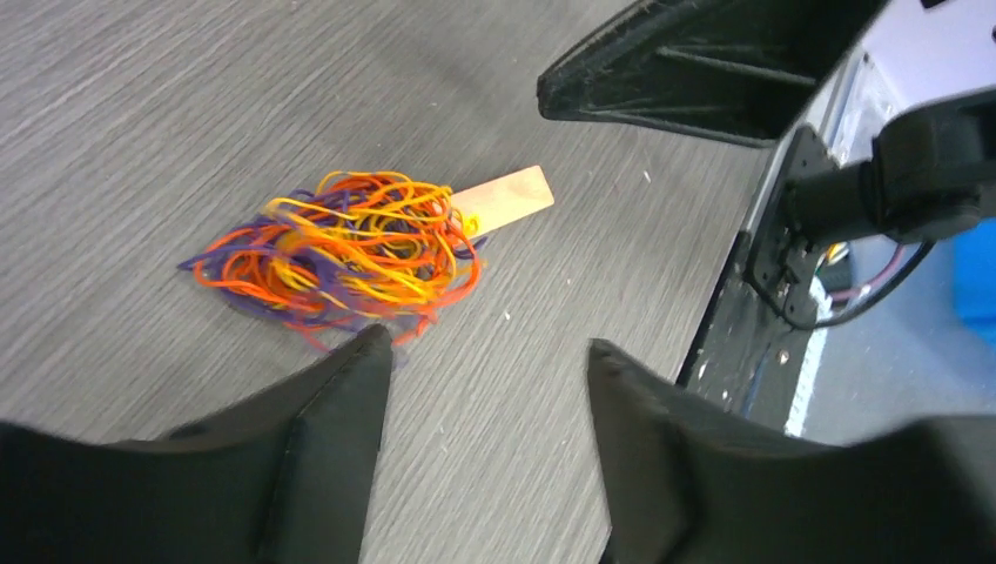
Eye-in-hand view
the small wooden block width (real): 1 inch
camera range to the small wooden block: 11 inches
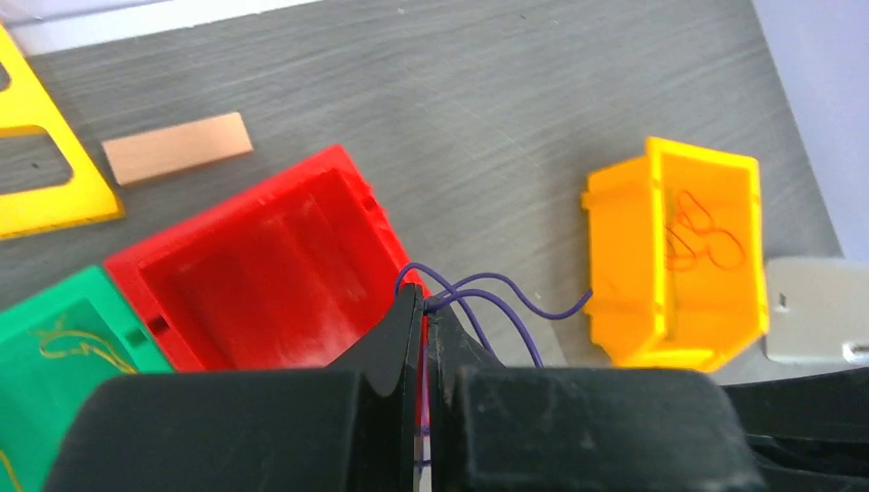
the small tan wooden block @ column 158, row 153 width (real): 1 inch
camera range to the yellow bin: 12 inches
